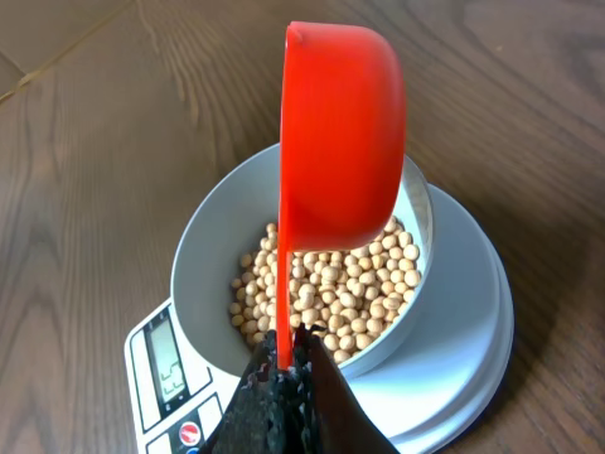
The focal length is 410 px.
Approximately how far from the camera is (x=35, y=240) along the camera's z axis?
0.428 metres

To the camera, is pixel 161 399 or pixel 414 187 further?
pixel 161 399

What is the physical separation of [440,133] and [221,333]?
0.642 feet

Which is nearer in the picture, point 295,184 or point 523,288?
point 295,184

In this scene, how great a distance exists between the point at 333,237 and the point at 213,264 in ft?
0.384

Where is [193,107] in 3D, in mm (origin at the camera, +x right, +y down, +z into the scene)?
(-120, -130, 439)

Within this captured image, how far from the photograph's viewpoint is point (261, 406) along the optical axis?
0.069 metres

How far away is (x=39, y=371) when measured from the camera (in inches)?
12.39

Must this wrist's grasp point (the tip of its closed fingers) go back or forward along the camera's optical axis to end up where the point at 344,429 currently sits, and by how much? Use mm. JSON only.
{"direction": "back", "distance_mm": 36}

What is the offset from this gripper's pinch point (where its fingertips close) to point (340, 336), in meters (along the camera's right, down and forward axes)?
(0.022, 0.012, 0.082)

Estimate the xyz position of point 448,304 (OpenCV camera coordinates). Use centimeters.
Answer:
(6.2, 3.3, 17.8)

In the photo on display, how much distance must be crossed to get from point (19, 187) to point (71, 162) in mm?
95

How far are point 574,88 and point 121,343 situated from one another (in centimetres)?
34.7

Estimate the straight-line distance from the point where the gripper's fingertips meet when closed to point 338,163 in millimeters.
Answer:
51

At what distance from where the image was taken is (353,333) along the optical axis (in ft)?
0.584

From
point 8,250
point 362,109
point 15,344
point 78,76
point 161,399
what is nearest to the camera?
point 362,109

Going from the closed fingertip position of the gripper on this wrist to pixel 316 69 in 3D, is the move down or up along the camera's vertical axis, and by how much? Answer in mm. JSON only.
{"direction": "up", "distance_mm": 71}

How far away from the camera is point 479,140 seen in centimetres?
26.4

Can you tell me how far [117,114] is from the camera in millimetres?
512

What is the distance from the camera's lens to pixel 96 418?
26.8 centimetres

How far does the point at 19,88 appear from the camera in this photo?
2.513 feet

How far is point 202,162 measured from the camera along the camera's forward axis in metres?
0.375

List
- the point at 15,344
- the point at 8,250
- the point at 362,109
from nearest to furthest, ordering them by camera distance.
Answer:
the point at 362,109
the point at 15,344
the point at 8,250

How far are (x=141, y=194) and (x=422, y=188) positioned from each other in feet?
1.008

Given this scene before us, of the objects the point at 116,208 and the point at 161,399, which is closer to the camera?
the point at 161,399

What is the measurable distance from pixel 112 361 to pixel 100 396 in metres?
0.025

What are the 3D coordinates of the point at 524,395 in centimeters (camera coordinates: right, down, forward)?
(9.7, 7.3, 18.3)
